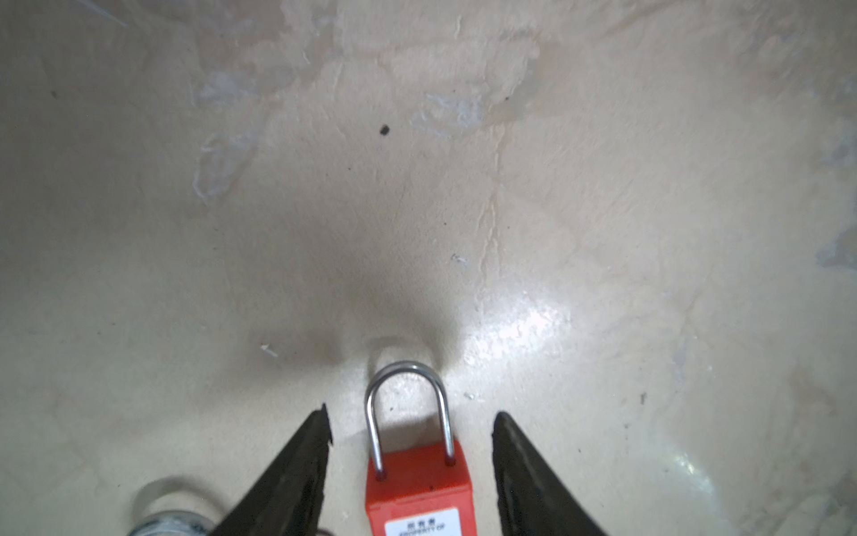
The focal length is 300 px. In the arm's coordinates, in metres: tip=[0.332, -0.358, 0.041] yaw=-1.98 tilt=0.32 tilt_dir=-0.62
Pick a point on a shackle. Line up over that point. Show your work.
Shackle: pixel (371, 427)
Spot straight below the gripper: (404, 386)
Error right in the picture ≈ -0.014 m
Error up in the picture ≈ -0.013 m
Picture right, in the arm's axes = (cos(yaw), sin(yaw)) = (cos(-1.98), sin(-1.98)) = (-0.398, -0.917)
Picture up, in the arm's axes = (-sin(yaw), cos(yaw)) = (0.917, -0.398)
Move = error right × picture right + error up × picture up = -0.014 × (-0.398, -0.917) + (-0.013) × (0.917, -0.398) = (-0.006, 0.018) m
Target = tip + move = (0.332, -0.358) + (-0.006, 0.018) = (0.326, -0.340) m
Distance to move = √((-0.006)² + 0.018²) = 0.019 m
Lined up to begin with (within 0.02 m)? 0.019 < 0.02, so yes
